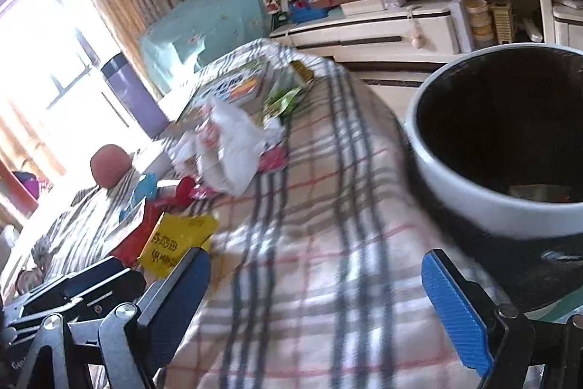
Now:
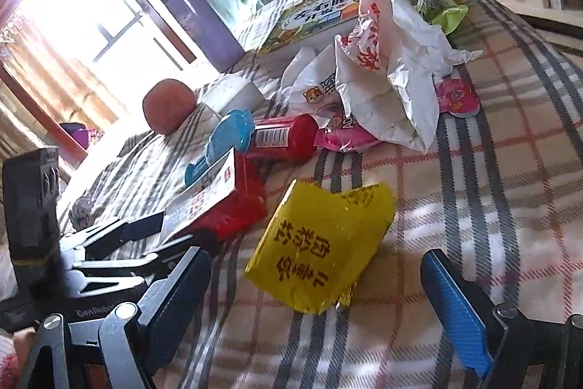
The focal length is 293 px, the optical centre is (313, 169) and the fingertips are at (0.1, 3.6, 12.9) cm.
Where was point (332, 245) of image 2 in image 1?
[178, 244]
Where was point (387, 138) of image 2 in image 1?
[219, 189]
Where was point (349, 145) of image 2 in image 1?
[205, 194]
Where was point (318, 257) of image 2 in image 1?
[172, 250]
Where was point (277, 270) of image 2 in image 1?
[151, 258]
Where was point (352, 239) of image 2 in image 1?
[190, 243]
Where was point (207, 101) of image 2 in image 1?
[136, 164]
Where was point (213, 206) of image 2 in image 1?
[129, 234]
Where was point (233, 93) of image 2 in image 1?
[152, 159]
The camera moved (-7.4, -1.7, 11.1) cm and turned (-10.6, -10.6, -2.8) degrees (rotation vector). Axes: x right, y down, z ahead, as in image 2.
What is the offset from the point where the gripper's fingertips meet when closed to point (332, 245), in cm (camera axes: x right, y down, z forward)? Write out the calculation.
In image 1: (178, 244)
Lens distortion: too large to triangulate
Depth ≈ 11.7 cm
Right of the camera = (x - centre x) * depth / focal length = (332 - 313) * 11.7 / 293 = 0.8 cm
Down from the camera = (y - centre y) * depth / focal length = (245 - 169) * 11.7 / 293 = 3.0 cm
Offset = (right, down, depth) - fingertips = (0.8, 3.0, 11.7) - (0.1, 3.6, 12.9) = (0.7, -0.6, -1.2) cm
Would closing now pinch that exact spot? yes
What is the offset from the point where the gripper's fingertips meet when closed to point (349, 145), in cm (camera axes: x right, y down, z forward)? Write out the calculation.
In image 1: (205, 194)
Lens distortion: too large to triangulate
Depth ≈ 17.1 cm
Right of the camera = (x - centre x) * depth / focal length = (349 - 313) * 17.1 / 293 = 2.1 cm
Down from the camera = (y - centre y) * depth / focal length = (145 - 169) * 17.1 / 293 = -1.4 cm
Offset = (right, down, depth) - fingertips = (2.1, -1.4, 17.1) - (0.1, 3.6, 12.9) = (2.0, -5.0, 4.2) cm
Would closing now pinch that exact spot? no
